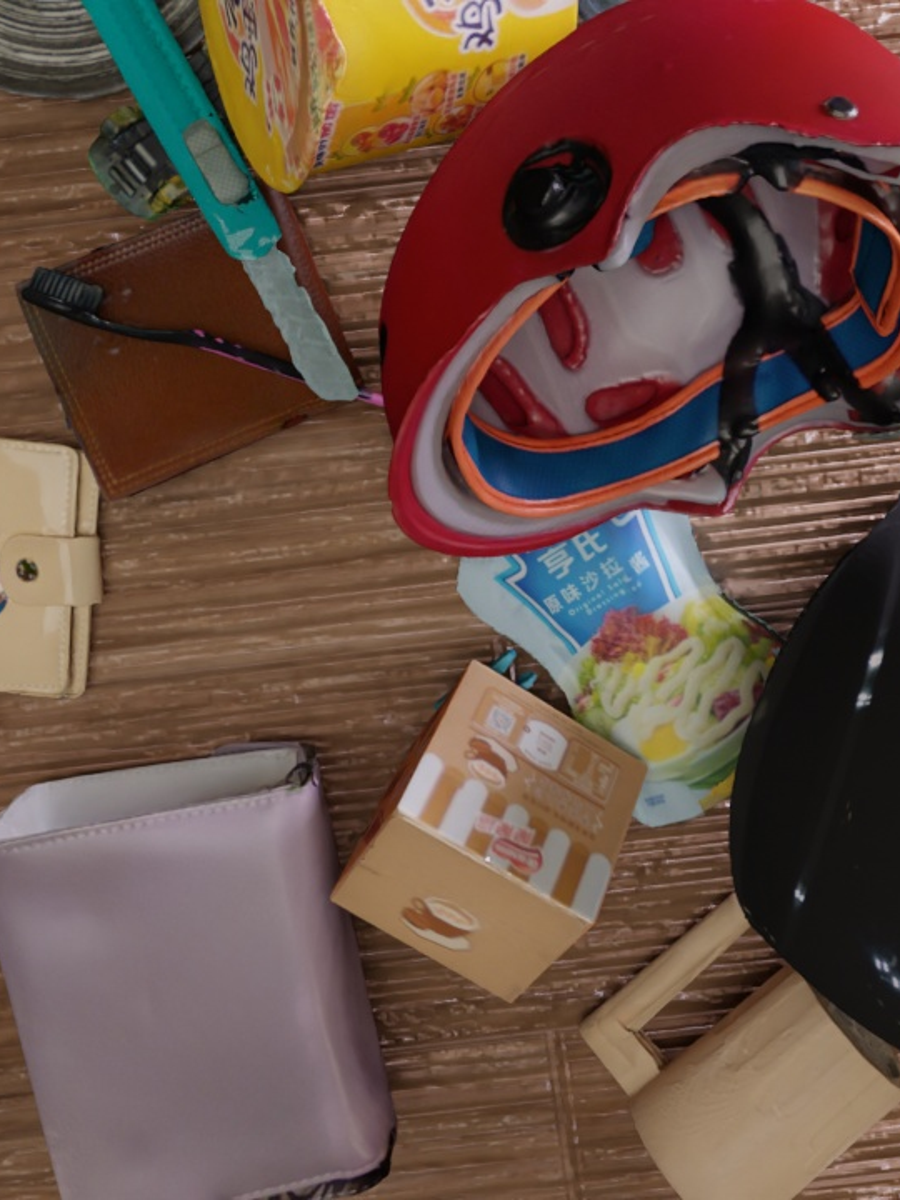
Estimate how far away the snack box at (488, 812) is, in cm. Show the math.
Opposite edges: (564, 713), (423, 956)
True size ≈ 12.0 cm
Size in the image = √((564 - 423)² + (956 - 713)²) = 281 px
Focal length ≈ 1530 px
Distance = focal length · true size / size in the image = 1530 · 12.0 / 281 = 65.3 cm
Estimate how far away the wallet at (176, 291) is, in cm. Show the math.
Opposite edges: (58, 396), (324, 281)
True size ≈ 12.3 cm
Size in the image = √((324 - 58)² + (396 - 281)²) = 290 px
Distance = focal length · true size / size in the image = 1530 · 12.3 / 290 = 64.9 cm
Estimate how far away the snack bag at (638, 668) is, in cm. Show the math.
Opposite edges: (495, 557), (700, 816)
True size ≈ 14.7 cm
Size in the image = √((700 - 495)² + (816 - 557)²) = 330 px
Distance = focal length · true size / size in the image = 1530 · 14.7 / 330 = 68.2 cm
